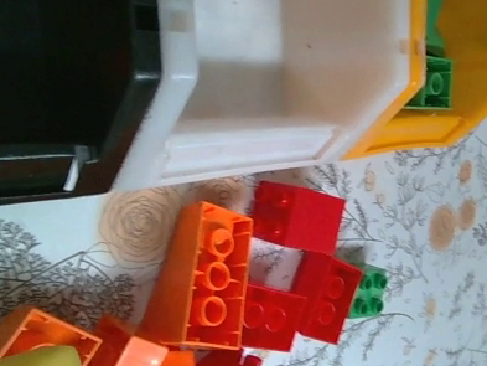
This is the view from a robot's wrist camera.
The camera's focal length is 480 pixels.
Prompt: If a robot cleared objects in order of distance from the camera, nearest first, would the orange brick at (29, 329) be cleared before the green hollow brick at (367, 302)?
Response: yes

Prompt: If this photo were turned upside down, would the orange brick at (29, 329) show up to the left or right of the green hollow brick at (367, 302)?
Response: right

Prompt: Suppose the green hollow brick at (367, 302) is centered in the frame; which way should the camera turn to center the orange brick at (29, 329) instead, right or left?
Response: left

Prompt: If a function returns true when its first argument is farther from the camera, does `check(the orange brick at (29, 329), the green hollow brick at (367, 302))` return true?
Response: no

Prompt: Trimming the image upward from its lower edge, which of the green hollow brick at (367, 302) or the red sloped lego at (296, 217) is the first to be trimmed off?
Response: the green hollow brick

